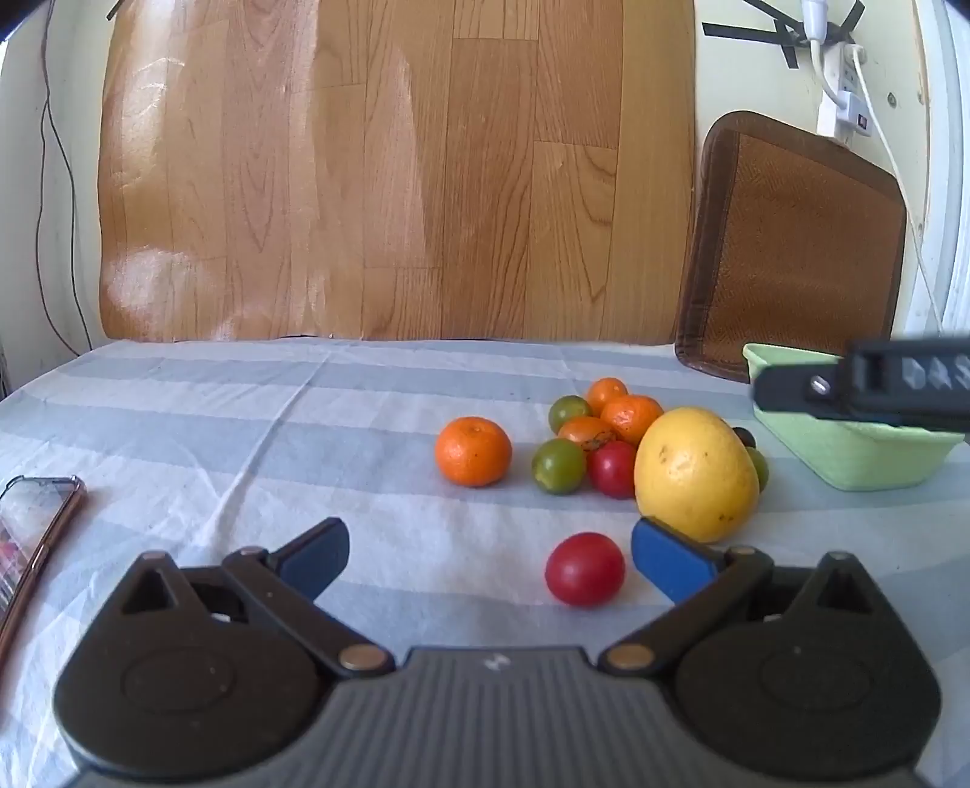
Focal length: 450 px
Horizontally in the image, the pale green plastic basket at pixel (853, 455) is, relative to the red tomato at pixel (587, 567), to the right.
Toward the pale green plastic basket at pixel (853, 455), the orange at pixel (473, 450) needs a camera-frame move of 234 millimetres right, 8 millimetres down and 3 millimetres back.
